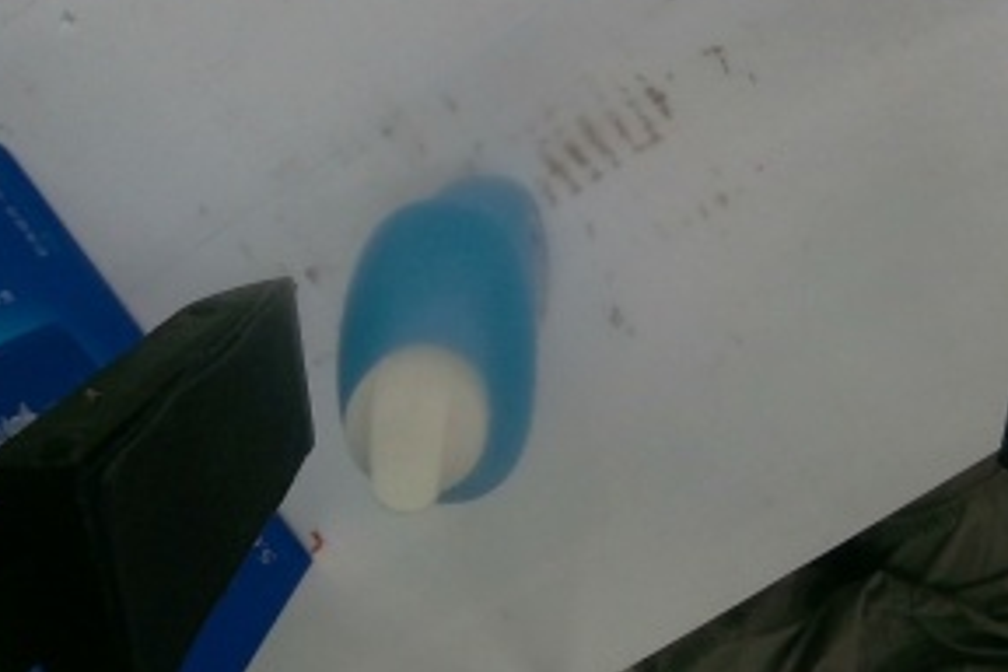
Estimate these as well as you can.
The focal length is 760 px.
**Question:** To pick up the white cap, how wide is it across?
**Answer:** Somewhere near 33 mm.

**Question:** Quick one: depth of the blue plastic bottle?
**Answer:** I'd say 189 mm.

**Question:** What's the camera's distance to the white cap?
**Answer:** Maybe 172 mm.

